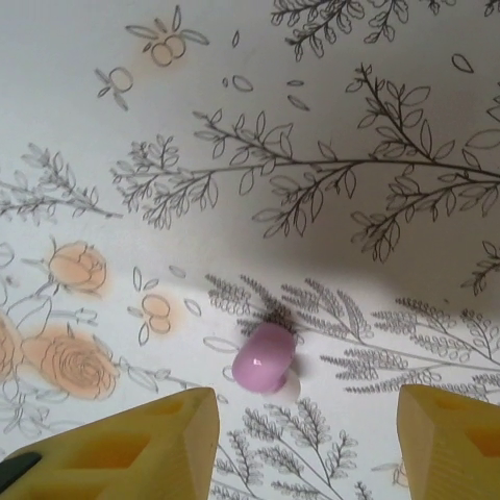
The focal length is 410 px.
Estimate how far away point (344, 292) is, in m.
0.114
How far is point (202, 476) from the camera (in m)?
0.082
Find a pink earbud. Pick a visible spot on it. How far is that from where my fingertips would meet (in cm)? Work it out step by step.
Where the fingertips would meet: pixel (308, 404), depth ~ 9.3 cm
Pink earbud: pixel (261, 364), depth ~ 11.2 cm
Forward = object depth - fingertip depth = 11.2 - 9.3 = 1.9 cm
Right of the fingertips ~ -1.3 cm
Down from the fingertips ~ -0.4 cm
Distance = sqrt(forward**2 + right**2 + down**2) = sqrt(1.9**2 + (-1.3)**2 + (-0.4)**2) = 2.3 cm
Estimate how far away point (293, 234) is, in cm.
11.0
